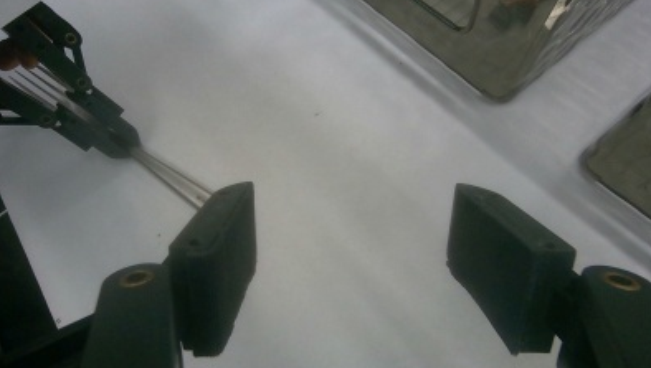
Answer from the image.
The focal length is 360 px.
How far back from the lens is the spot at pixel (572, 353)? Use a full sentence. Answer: In camera coordinates, the spot at pixel (572, 353) has a depth of 0.065 m.
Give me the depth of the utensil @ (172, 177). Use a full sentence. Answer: In this image, the depth of the utensil @ (172, 177) is roughly 0.216 m.
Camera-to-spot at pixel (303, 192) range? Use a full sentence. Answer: In this image, the depth of the spot at pixel (303, 192) is roughly 0.202 m.
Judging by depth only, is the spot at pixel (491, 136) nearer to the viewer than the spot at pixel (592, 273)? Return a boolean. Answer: false
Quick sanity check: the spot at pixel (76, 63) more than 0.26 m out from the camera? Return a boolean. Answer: false
